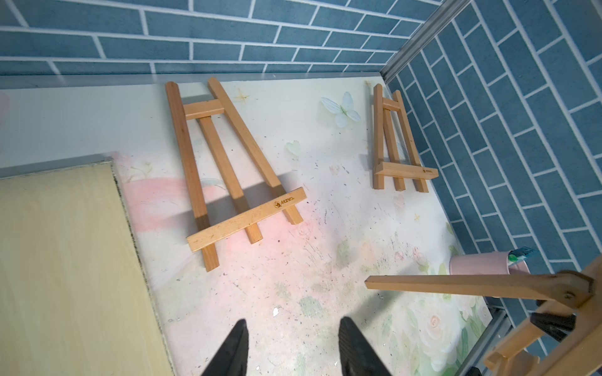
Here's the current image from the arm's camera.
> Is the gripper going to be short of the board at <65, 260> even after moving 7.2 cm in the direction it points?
Yes.
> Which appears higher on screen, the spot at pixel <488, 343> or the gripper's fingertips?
The gripper's fingertips.
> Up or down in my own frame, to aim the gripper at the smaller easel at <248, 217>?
Down.
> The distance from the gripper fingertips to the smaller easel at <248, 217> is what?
23.0 cm.
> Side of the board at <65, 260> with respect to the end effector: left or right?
Left.
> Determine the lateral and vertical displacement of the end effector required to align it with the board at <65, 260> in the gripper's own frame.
Left by 26.4 cm, down by 7.8 cm.
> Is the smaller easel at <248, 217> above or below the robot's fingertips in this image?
Above.
